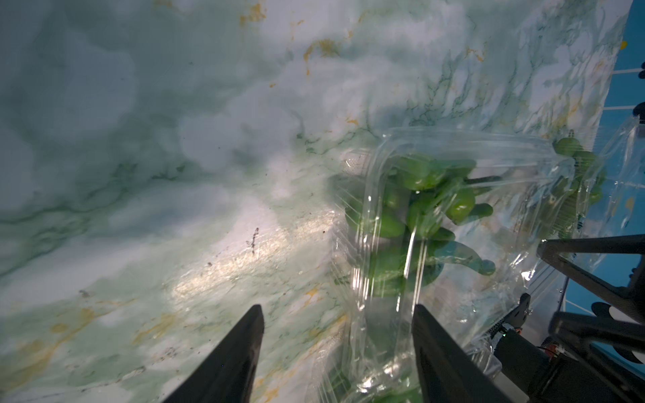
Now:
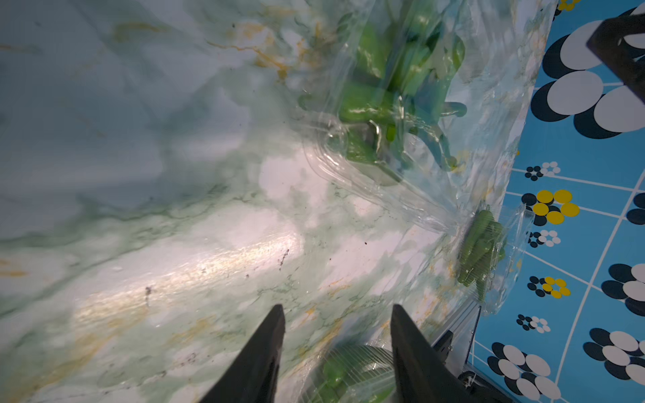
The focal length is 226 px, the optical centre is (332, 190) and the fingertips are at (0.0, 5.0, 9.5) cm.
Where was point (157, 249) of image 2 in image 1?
[73, 249]
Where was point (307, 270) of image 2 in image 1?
[294, 248]
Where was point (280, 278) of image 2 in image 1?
[256, 261]
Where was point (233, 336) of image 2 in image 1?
[216, 327]
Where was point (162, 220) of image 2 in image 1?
[65, 217]
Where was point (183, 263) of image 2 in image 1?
[116, 260]
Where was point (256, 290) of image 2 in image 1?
[228, 278]
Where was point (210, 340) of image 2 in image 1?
[187, 333]
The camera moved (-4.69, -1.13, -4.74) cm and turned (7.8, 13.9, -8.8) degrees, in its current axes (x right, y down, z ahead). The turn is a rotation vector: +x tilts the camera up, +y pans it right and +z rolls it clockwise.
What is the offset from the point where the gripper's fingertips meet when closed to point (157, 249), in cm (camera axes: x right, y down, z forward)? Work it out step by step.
In image 1: (73, 249)
Lens distortion: small
Corrected for the turn = (73, 249) rotated by (-7.8, -13.9, 8.8) degrees = (-141, 251)
Parallax in x = -141 - 157 = -298 px
Pixels from centre = -141 - 332 = -473 px
Depth = (focal length · move right - pixels from centre · move ahead) / parallax = (226 · (-4.69) - (-473) · (-4.74)) / (-298) = (-1059.94 - 2242.02) / (-298) = -3301.96 / (-298) = 11.1 cm
Right of the camera ≈ -8.6 cm
Down from the camera ≈ 2.7 cm
From the fingertips = (right, down, depth) - fingertips = (-8.6, 2.7, 11.1) - (0.0, 5.0, 9.5) = (-8.6, -2.3, 1.6) cm
Is that point where the fingertips would close? no
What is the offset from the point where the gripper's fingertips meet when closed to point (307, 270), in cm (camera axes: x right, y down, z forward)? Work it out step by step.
In image 1: (294, 248)
Lens distortion: small
Corrected for the turn = (294, 248) rotated by (-7.8, -13.9, 8.8) degrees = (218, 277)
Parallax in x = 218 - 307 = -89 px
Pixels from centre = 218 - 332 = -114 px
Depth = (focal length · move right - pixels from centre · move ahead) / parallax = (226 · (-4.69) - (-114) · (-4.74)) / (-89) = (-1059.94 - 540.36) / (-89) = -1600.3 / (-89) = 18.0 cm
Right of the camera ≈ -1.9 cm
Down from the camera ≈ 6.0 cm
From the fingertips = (right, down, depth) - fingertips = (-1.9, 6.0, 18.0) - (0.0, 5.0, 9.5) = (-1.9, 1.0, 8.5) cm
Is that point where the fingertips would close? no
